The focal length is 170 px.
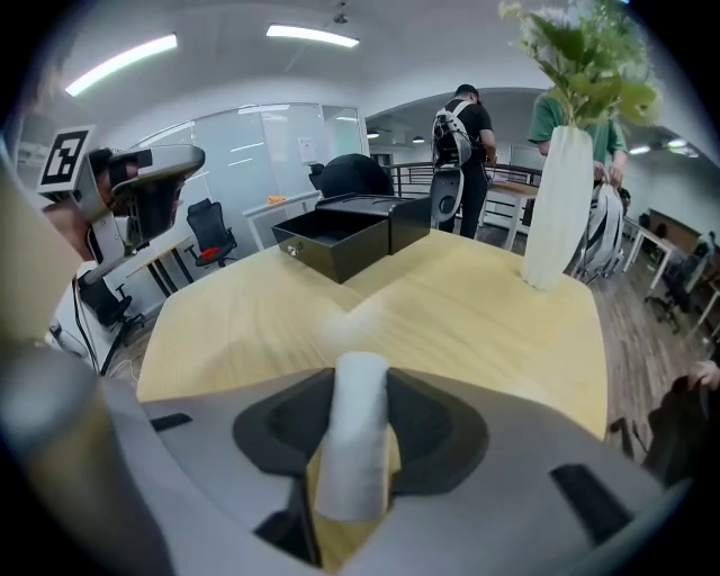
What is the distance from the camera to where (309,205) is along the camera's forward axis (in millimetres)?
2324

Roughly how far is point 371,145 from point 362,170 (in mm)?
4559

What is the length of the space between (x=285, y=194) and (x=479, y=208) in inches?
100.75

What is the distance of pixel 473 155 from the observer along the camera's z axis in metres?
0.932

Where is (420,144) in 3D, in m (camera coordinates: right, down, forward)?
(1.723, -4.303, 4.085)

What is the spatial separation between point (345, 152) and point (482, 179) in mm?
2614

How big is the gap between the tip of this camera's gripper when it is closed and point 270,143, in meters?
3.046

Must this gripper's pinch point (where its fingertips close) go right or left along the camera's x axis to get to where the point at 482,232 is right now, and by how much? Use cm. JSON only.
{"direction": "right", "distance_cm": 162.5}

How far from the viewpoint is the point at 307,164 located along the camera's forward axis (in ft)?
7.585

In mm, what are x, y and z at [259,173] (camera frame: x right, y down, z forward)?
(-1480, -1629, 1947)

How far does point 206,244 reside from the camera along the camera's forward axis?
1.629 meters

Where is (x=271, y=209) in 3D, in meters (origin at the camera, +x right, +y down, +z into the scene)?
(-0.871, -0.744, 1.432)

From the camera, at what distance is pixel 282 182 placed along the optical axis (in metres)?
2.205

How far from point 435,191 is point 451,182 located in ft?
0.507

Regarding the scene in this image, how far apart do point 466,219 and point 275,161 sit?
2.617 m

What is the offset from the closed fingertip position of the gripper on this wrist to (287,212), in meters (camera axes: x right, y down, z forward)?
(-1.134, -1.197, 2.224)

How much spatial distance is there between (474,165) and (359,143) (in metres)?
2.665

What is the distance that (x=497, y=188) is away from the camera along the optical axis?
3.518 feet

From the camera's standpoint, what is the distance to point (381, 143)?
157.69 inches

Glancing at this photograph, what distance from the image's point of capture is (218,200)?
5.769 feet

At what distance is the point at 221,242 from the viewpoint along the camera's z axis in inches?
68.31
